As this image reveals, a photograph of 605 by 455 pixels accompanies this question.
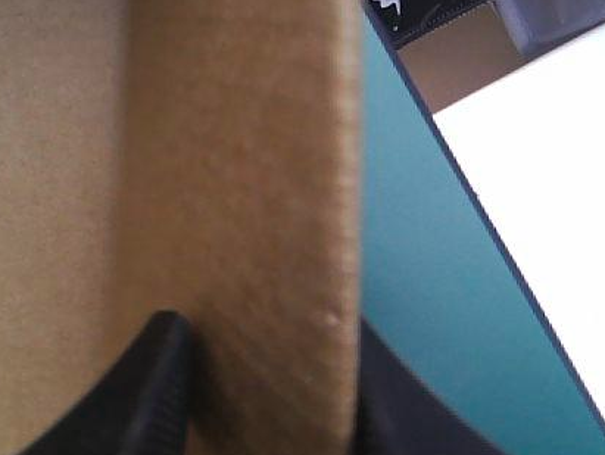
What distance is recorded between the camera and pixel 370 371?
3.92 inches

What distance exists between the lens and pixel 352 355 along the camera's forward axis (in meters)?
0.10

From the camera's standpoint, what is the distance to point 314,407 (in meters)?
0.11

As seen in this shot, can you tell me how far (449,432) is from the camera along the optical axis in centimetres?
8.6

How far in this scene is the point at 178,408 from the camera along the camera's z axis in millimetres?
108

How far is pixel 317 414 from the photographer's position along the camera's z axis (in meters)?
0.11

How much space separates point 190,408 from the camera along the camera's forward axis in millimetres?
136

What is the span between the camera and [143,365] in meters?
0.10
